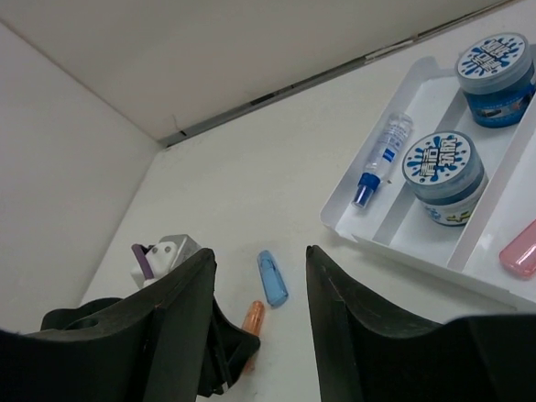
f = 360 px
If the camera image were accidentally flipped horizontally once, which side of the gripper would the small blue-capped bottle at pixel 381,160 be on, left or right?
Left
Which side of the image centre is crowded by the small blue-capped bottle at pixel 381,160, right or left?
Right
